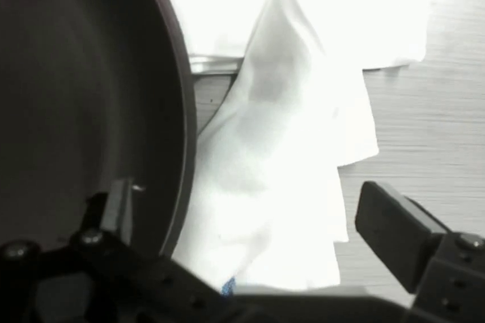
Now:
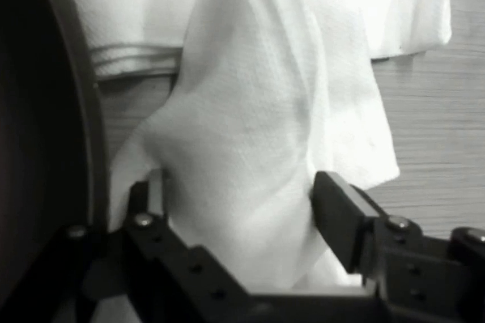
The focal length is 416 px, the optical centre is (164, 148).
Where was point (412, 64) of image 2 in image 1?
[399, 71]
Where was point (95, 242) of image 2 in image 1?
on the gripper
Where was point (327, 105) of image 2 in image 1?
[330, 100]
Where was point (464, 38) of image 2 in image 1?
[442, 52]
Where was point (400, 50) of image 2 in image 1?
[389, 61]
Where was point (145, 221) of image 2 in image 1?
on the gripper
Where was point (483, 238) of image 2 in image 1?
on the gripper
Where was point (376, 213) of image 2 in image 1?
on the gripper
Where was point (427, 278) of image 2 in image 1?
on the gripper
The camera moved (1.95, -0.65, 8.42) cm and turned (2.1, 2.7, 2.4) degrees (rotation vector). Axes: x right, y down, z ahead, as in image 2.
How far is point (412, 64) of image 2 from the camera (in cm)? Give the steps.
Match in image 1: (399, 71)
Lens distortion: small
Without the rotation = (399, 71) rotated by (-2.1, -2.7, -2.4) degrees = (369, 79)
Parallax in x = 369 - 412 = -43 px
Pixels from centre = 369 - 164 = 205 px
Depth = (focal length · move right - pixels from centre · move ahead) / parallax = (416 · 1.95 - 205 · 8.42) / (-43) = (811.2 - 1726.1) / (-43) = -914.9 / (-43) = 21.3 cm
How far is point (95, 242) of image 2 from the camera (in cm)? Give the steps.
Match in image 1: it moves with the camera, so can't triangulate
Depth by eye ≈ 11.5 cm
